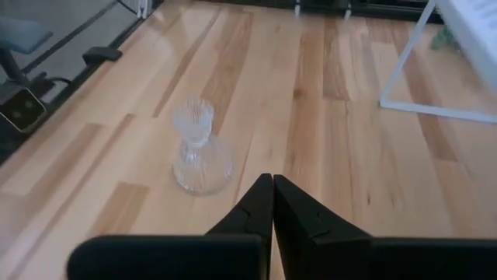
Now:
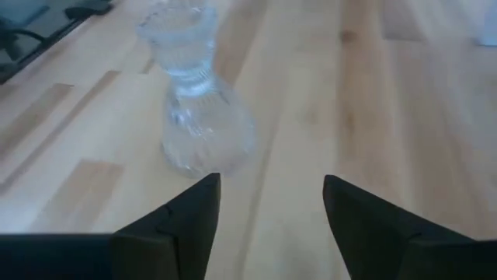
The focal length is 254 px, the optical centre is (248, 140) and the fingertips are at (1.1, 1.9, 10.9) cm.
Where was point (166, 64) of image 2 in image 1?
[183, 133]
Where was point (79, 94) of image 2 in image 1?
[108, 131]
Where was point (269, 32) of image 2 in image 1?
[245, 87]
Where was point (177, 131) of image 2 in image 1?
[187, 166]
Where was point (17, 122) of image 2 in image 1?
[65, 154]
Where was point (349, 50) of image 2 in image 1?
[299, 105]
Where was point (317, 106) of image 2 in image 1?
[273, 148]
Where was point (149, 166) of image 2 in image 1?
[166, 187]
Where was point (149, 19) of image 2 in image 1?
[175, 109]
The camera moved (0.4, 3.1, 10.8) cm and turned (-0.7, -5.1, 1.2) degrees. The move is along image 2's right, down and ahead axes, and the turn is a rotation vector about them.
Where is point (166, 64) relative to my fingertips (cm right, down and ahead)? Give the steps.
Same point in image 1: (183, 133)
Lens distortion: small
With the camera's turn undone = (183, 133) rotated by (0.7, 5.1, -1.2) degrees = (206, 131)
Parallax in y = 131 − 64 = 67 px
Pixels from centre = 131 − 140 = -9 px
Depth = (focal length × move down − pixels from centre × move ahead) ÷ parallax = (254 × 3.1 − (-9) × 10.8) ÷ 67 = (787.4 − (-97.2)) ÷ 67 = 884.6 ÷ 67 = 13.2 cm
Right of the camera = (x − centre x) × depth ÷ focal length = (166 − 248) × 13.2 ÷ 254 = -4.3 cm
Down from the camera = (y − centre y) × depth ÷ focal length = (64 − 140) × 13.2 ÷ 254 = -3.9 cm
Offset = (right, down, depth) − fingertips = (-4.3, -3.9, 13.2) − (1.1, 1.9, 10.9) = (-5.4, -5.8, 2.3) cm
Is that point where the fingertips would close? no
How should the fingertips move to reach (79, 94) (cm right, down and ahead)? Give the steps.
Same point in image 1: (108, 131)
Lens distortion: small
With the camera's turn undone = (108, 131) rotated by (0.7, 5.1, -1.2) degrees = (136, 131)
Parallax in x = 136 − 79 = 57 px
Pixels from centre = 136 − 248 = -112 px
Depth = (focal length × move right − pixels from centre × move ahead) ÷ parallax = (254 × 0.4 − (-112) × 10.8) ÷ 57 = (101.6 − (-1209.6)) ÷ 57 = 1311.2 ÷ 57 = 23.0 cm
Right of the camera ≈ -15.5 cm
Down from the camera ≈ -4.2 cm
Offset = (right, down, depth) − fingertips = (-15.5, -4.2, 23.0) − (1.1, 1.9, 10.9) = (-16.6, -6.1, 12.1) cm
Is that point where the fingertips would close? no
